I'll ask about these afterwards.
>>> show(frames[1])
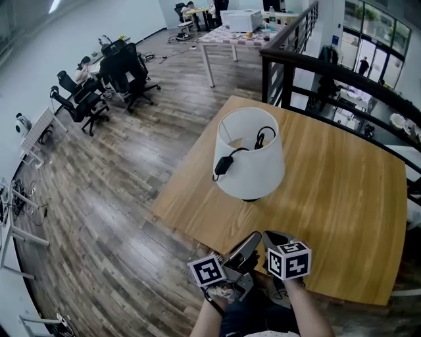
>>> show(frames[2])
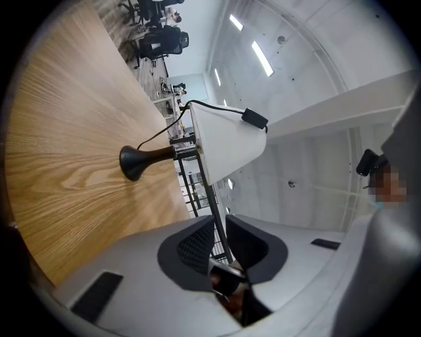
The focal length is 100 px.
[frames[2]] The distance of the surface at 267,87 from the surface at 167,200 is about 3.94m.
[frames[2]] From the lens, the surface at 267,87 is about 2.42m away.
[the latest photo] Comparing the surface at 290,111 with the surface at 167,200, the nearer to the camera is the surface at 167,200.
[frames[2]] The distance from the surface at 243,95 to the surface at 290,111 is 2.34m.
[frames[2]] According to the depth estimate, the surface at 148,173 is 0.35m from the camera.
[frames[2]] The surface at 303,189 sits 2.26m from the camera.
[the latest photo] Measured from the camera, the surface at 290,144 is 2.35m away.
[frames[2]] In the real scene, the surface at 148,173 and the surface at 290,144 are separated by 3.26m, point to point.
